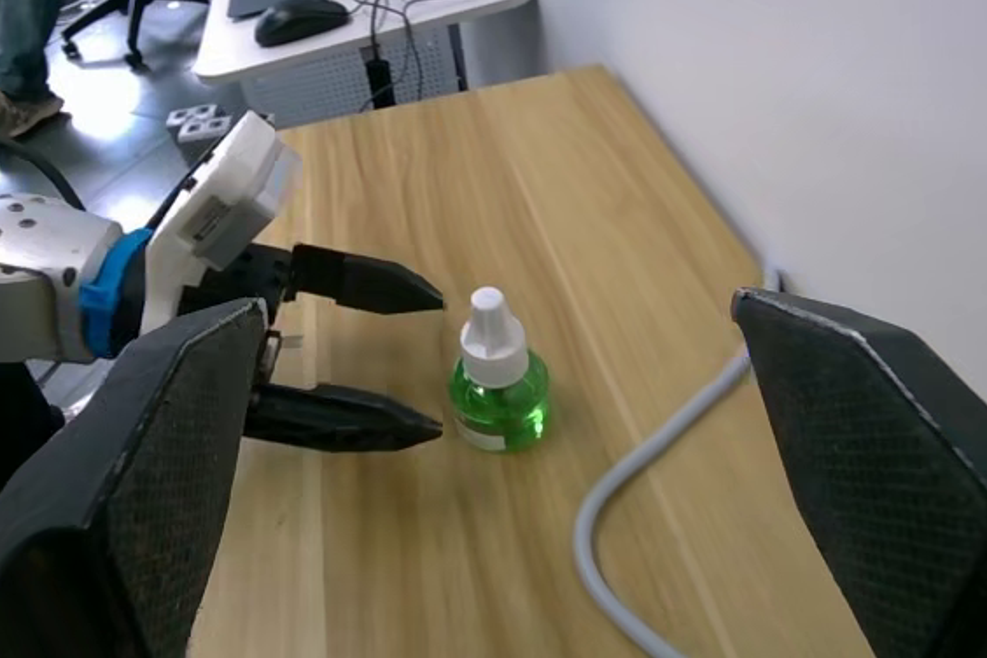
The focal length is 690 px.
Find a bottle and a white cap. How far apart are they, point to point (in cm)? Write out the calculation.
Bottle: pixel (499, 384), depth ≈ 28.0 cm
White cap: pixel (496, 345), depth ≈ 27.1 cm
Gap across the image ≈ 1.7 cm
Depth gap = 28.0 - 27.1 = 0.9 cm
Total distance = √(gap across the image² + depth gap²) = √(1.7² + 0.9²) = 1.9 cm
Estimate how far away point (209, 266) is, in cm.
26.0
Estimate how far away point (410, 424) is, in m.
0.269
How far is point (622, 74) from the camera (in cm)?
50.7
